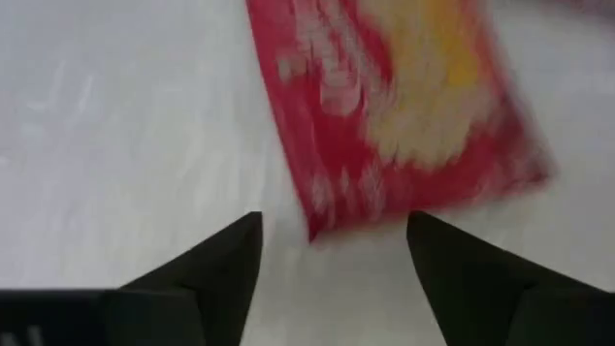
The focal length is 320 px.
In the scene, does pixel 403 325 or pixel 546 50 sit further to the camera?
pixel 546 50

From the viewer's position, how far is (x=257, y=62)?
0.522 ft

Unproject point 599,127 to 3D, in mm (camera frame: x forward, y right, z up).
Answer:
(146, 138, 22)

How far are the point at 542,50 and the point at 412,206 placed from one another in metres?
0.108

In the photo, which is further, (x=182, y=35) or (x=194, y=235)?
(x=182, y=35)

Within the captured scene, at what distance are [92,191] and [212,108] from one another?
69 mm

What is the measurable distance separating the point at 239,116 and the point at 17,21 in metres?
0.134

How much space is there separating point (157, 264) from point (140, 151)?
0.177 feet

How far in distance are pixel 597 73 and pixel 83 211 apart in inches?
10.02

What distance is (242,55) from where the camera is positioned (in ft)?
0.526

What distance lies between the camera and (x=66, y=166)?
0.150 meters

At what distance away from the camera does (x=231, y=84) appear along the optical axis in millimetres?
157

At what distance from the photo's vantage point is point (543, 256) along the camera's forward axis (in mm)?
135

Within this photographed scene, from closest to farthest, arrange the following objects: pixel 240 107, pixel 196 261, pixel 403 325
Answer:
pixel 196 261, pixel 403 325, pixel 240 107

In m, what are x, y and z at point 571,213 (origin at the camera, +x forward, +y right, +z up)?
(0.138, 0.118, -0.018)

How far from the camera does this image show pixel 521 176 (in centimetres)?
13.5

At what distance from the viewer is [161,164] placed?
0.149m

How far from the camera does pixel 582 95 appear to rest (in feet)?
0.491

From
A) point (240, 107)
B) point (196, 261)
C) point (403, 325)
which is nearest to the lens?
point (196, 261)

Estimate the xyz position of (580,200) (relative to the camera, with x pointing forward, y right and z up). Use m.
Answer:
(0.139, 0.123, -0.012)

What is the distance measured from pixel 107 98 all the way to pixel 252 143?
0.258 ft

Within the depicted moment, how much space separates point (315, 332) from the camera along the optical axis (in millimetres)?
131

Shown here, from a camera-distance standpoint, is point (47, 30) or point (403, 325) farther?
point (47, 30)
